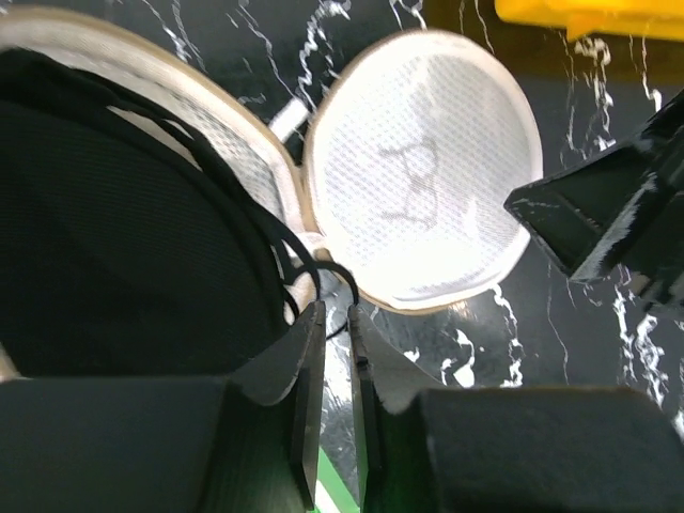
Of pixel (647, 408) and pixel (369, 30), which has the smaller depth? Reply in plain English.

Of pixel (647, 408) and pixel (369, 30), the lower depth value goes to pixel (647, 408).

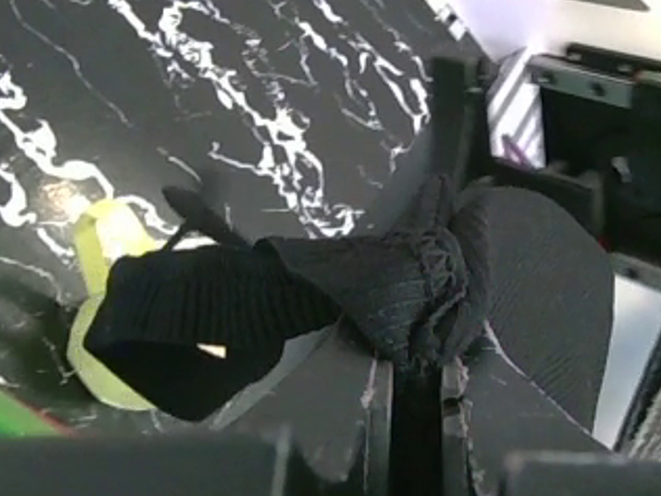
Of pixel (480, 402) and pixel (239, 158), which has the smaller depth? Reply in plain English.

Of pixel (480, 402) and pixel (239, 158), the lower depth value goes to pixel (480, 402).

